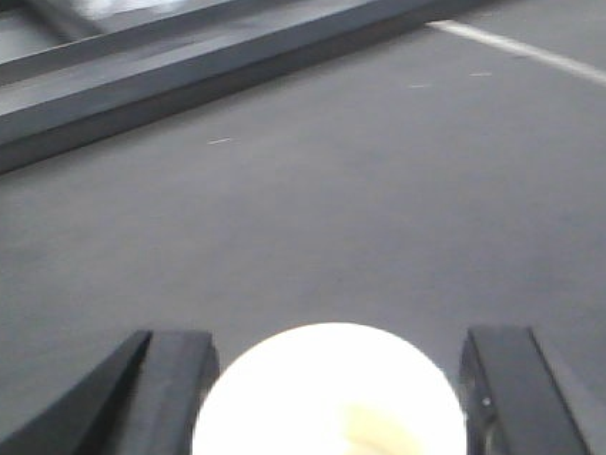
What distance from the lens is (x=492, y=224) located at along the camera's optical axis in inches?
27.16

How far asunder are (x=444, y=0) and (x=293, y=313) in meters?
0.740

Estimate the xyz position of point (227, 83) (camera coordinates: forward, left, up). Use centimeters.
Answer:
(97.3, 10.5, 20.1)

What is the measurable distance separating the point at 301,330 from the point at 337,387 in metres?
0.025

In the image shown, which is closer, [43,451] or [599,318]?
[43,451]

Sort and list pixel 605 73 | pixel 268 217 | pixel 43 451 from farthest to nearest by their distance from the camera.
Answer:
pixel 605 73, pixel 268 217, pixel 43 451

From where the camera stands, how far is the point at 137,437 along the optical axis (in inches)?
3.71

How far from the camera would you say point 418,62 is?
40.18 inches

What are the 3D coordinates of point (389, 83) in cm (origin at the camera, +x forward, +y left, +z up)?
(97.0, -12.2, 20.2)

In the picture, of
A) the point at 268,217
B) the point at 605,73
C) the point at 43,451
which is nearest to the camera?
the point at 43,451

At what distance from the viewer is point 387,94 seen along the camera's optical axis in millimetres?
940

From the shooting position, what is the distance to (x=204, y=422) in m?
0.234

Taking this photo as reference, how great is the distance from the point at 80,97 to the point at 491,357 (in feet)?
2.714

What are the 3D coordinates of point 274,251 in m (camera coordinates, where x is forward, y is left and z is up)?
(0.684, 0.027, -0.023)

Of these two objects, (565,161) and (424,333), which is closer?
(424,333)

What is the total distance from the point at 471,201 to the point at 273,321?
10.13 inches

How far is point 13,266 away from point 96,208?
105 millimetres

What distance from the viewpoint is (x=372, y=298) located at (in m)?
0.615

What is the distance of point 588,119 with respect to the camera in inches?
33.07

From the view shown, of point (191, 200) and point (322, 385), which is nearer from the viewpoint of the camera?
point (322, 385)

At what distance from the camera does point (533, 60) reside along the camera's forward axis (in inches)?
38.83

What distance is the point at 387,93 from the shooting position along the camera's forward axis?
944 mm

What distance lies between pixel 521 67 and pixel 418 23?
0.218 meters
